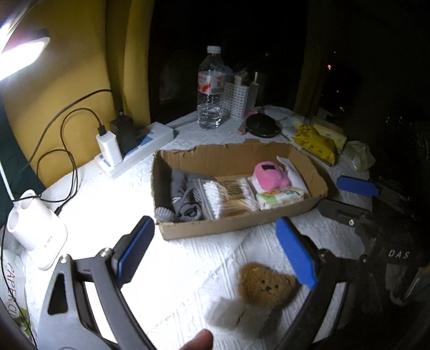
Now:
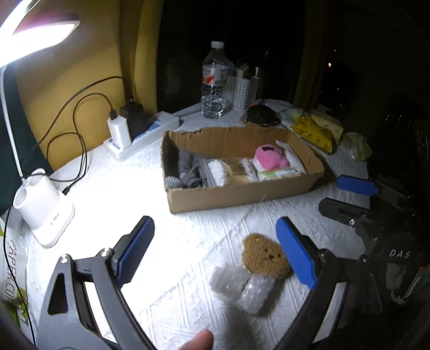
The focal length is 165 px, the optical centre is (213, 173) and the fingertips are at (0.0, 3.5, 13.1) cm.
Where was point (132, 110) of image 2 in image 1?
[122, 125]
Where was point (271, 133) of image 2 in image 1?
[272, 149]
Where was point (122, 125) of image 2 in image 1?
[112, 142]
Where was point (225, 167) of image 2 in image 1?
[221, 190]
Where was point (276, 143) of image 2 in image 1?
[277, 159]
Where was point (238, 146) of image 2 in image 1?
[236, 163]
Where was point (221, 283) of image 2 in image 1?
[216, 317]
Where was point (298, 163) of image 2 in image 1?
[300, 182]
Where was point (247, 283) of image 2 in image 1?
[242, 315]
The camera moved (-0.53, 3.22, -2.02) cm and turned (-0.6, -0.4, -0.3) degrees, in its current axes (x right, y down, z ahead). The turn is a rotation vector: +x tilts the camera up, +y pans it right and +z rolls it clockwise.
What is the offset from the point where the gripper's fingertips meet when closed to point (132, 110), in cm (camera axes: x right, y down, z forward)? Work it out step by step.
In image 1: (122, 125)
Lens distortion: too large to triangulate
Depth by eye ~ 27.8 cm
Right of the camera ~ -15.9 cm
Down from the camera ~ -12.5 cm
Offset = (right, down, depth) - fingertips = (-15.9, -12.5, 27.8) - (0.0, 3.5, 13.1) = (-15.9, -16.0, 14.7) cm
Would the fingertips close on that exact spot? no
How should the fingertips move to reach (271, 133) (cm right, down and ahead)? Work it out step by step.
In image 1: (272, 149)
Lens distortion: too large to triangulate
Depth by eye ~ 31.5 cm
Right of the camera ~ 11.9 cm
Down from the camera ~ -8.2 cm
Offset = (right, down, depth) - fingertips = (11.9, -8.2, 31.5) - (0.0, 3.5, 13.1) = (11.9, -11.7, 18.4) cm
Would the fingertips close on that exact spot? no
